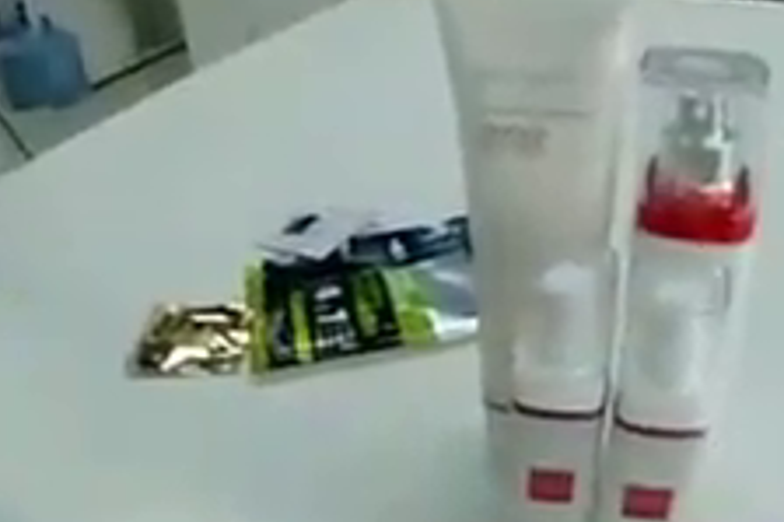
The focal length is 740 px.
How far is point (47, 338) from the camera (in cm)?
42.0
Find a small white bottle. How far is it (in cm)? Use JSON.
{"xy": [561, 359], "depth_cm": 18.7}
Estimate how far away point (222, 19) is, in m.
3.008
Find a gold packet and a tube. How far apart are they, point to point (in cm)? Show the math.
Gold packet: pixel (187, 334), depth ≈ 40.0 cm
Tube: pixel (537, 54), depth ≈ 20.1 cm
Difference across the image ≈ 16.9 cm
Depth difference = 40.0 - 20.1 = 19.9 cm
Straight-line distance = √(difference across the image² + depth difference²) = √(16.9² + 19.9²) = 26.1 cm
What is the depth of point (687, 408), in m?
0.173
